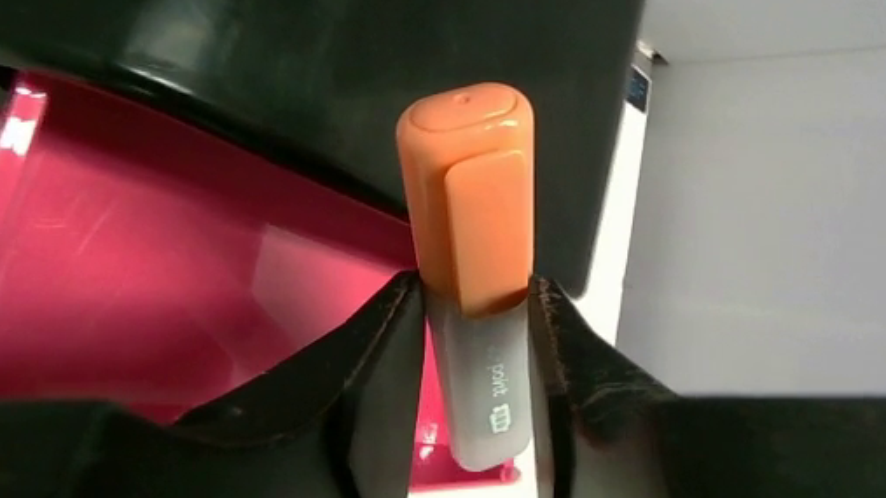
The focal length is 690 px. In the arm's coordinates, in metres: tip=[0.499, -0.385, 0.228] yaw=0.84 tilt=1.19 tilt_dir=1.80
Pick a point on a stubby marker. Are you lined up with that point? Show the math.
Stubby marker: at (467, 207)
Going straight down, the gripper lands at: (476, 290)
Gap right in the picture ~ -0.022 m
Gap up in the picture ~ 0.018 m
Picture right, in the arm's axes = (cos(yaw), sin(yaw)) = (cos(0.84), sin(0.84)) = (0.667, 0.745)
Picture up, in the arm's axes = (-sin(yaw), cos(yaw)) = (-0.745, 0.667)
Move = gap right * picture right + gap up * picture up = -0.022 * (0.667, 0.745) + 0.018 * (-0.745, 0.667) = (-0.028, -0.004) m
Target = tip + move = (0.499, -0.385) + (-0.028, -0.004) = (0.471, -0.389) m
Length of the move = sqrt((-0.028)**2 + (-0.004)**2) = 0.028 m
Lined up (within 0.02 m)? 0.028 >= 0.02, so no
